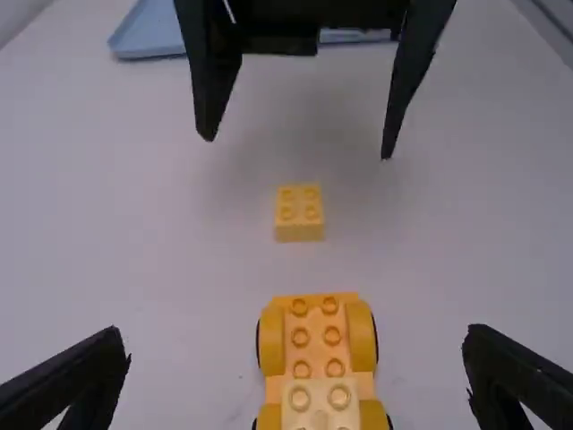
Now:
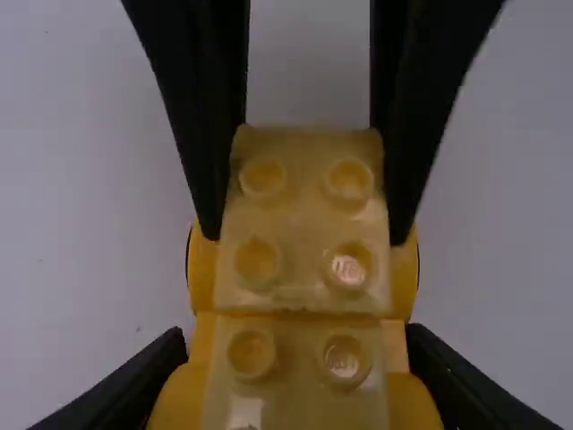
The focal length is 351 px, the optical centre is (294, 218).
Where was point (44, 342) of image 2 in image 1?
[192, 385]
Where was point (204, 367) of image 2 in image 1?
on the gripper
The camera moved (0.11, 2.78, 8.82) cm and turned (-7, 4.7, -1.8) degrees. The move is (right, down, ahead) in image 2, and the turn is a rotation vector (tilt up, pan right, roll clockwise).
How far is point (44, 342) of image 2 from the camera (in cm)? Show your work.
Match in image 1: (192, 385)
Lens distortion: small
Without the rotation = (192, 385) rotated by (7, -4.7, 1.8) degrees = (161, 335)
Shift in x = 161 - 44 = 117 px
Pixels from centre = 161 - 294 = -133 px
Depth = (focal length * move right - pixels from centre * move ahead) / shift = (351 * 0.11 - (-133) * 8.82) / 117 = (38.61 - (-1173.06)) / 117 = 1211.67 / 117 = 10.4 cm
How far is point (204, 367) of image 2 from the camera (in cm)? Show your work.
Match in image 1: it moves with the camera, so can't triangulate
Depth by eye ≈ 6.9 cm
